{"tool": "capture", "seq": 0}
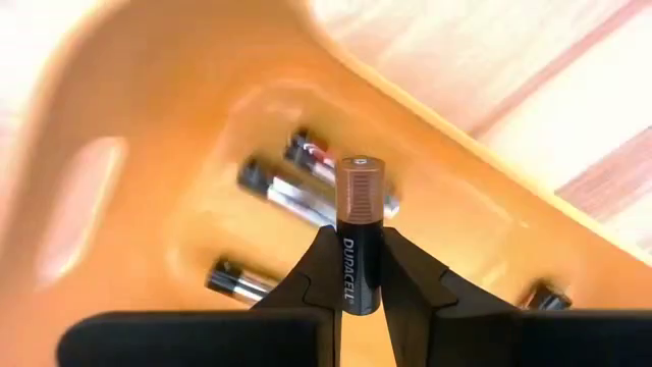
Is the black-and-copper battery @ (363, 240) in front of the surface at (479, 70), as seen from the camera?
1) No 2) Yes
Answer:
2)
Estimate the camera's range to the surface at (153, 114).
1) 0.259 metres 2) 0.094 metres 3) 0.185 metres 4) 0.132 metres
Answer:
4)
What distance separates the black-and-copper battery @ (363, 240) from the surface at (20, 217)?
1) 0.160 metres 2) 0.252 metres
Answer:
1)
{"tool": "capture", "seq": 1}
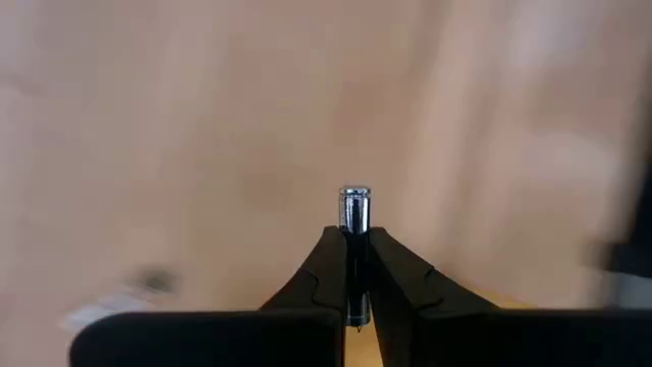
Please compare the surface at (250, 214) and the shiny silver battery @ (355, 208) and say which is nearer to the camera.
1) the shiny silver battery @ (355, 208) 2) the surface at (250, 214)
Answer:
1)
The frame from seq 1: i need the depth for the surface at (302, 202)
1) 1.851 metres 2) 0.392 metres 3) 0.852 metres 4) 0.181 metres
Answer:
4)
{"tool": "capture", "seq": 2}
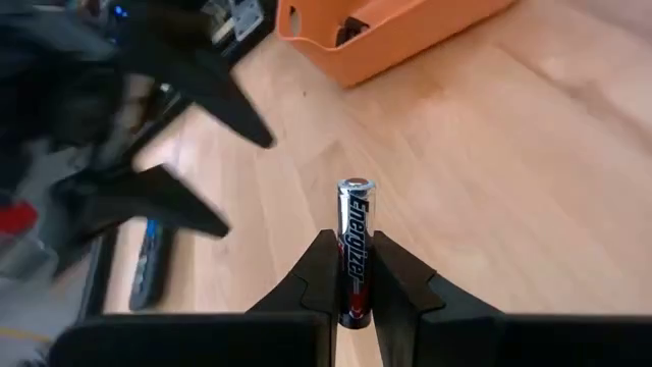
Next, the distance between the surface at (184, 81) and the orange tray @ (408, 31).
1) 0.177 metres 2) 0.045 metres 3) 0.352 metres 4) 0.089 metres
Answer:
1)
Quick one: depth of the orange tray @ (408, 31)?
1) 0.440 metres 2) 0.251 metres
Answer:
2)
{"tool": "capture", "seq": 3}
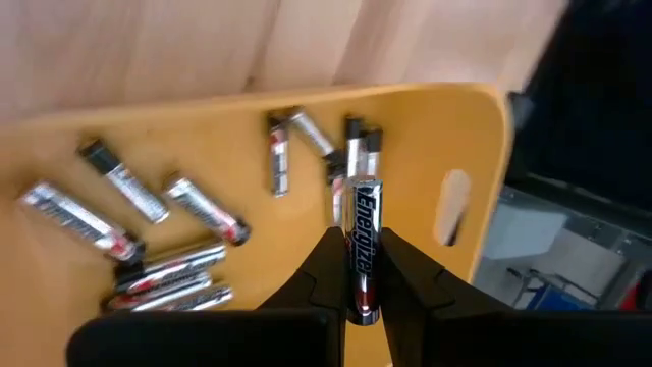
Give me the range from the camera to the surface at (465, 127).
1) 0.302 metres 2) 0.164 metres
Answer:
2)
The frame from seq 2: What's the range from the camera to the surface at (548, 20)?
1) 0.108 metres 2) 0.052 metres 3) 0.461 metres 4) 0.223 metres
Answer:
4)
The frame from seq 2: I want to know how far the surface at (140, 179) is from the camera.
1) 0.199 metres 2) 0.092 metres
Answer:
1)
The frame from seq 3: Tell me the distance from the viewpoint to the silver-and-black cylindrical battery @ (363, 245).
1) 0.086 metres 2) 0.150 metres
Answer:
1)
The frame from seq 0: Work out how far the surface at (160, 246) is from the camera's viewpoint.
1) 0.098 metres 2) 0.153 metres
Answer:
2)
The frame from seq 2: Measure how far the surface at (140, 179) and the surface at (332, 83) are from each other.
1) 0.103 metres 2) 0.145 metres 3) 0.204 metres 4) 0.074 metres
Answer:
3)
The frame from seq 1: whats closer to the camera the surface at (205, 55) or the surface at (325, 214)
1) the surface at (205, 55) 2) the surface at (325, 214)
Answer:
1)
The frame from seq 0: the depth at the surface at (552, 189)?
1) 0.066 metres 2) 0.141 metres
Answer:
2)
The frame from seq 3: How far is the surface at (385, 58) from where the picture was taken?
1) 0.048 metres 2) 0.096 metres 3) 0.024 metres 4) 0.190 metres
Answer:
4)
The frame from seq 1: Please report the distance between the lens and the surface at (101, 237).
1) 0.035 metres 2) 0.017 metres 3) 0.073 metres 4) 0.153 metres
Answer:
4)
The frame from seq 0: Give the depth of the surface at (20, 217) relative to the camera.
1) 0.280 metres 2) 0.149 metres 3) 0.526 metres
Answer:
2)
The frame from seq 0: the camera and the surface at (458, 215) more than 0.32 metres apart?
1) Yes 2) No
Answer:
2)
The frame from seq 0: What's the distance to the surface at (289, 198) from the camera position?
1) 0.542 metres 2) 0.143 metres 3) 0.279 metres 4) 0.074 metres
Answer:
2)
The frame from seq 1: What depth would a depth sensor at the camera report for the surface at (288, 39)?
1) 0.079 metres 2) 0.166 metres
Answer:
2)
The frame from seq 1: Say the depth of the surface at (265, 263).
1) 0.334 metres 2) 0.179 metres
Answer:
2)
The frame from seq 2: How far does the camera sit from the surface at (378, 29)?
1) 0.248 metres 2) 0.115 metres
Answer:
1)
